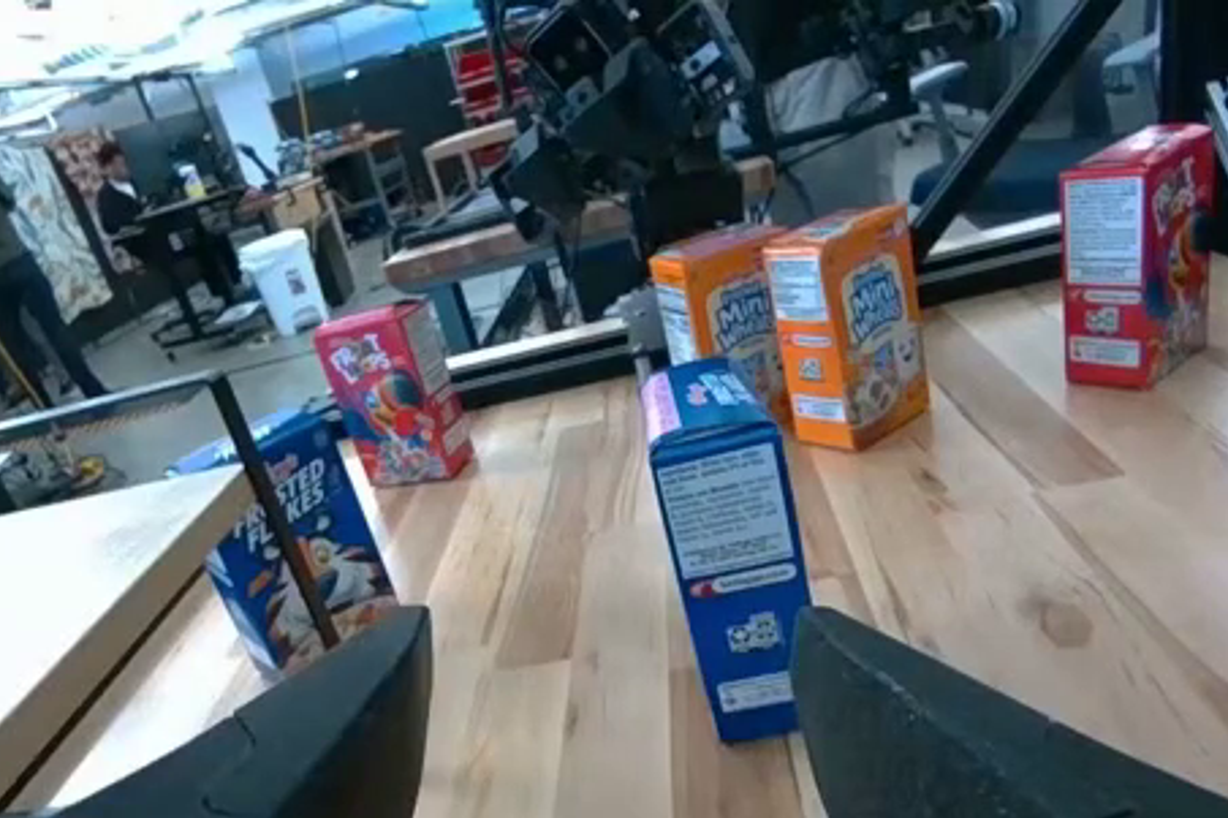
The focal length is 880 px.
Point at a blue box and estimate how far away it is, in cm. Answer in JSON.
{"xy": [715, 452], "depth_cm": 27.5}
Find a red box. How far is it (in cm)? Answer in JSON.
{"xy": [1139, 194], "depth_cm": 43.5}
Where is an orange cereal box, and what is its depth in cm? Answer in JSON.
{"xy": [843, 281], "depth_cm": 47.0}
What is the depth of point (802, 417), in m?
0.52
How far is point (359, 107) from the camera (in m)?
4.35
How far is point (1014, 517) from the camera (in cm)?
40.7
